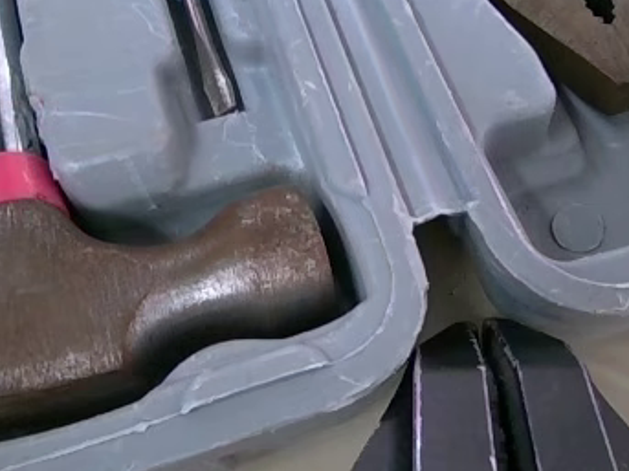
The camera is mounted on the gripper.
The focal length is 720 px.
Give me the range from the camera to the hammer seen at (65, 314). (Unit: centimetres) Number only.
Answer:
8.8
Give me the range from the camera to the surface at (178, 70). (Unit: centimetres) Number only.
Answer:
10.6
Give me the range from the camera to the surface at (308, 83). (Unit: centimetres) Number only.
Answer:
10.0
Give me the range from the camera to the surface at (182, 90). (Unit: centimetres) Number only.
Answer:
10.6
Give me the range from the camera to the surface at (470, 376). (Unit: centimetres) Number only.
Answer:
8.0
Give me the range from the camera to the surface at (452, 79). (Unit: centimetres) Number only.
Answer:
10.1
